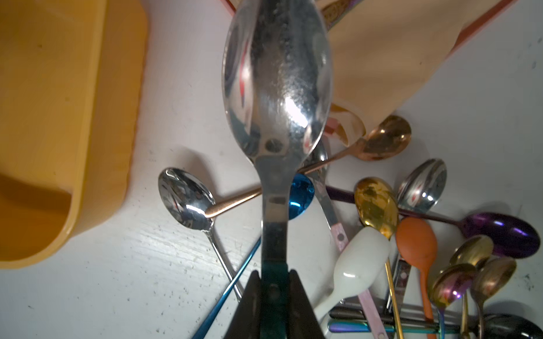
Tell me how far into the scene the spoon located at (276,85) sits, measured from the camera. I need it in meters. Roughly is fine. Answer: 0.09 meters.
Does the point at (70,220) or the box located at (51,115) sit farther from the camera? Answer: The box located at (51,115).
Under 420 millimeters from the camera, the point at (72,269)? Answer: Yep.
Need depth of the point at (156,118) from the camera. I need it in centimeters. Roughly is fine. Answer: 19 centimeters.
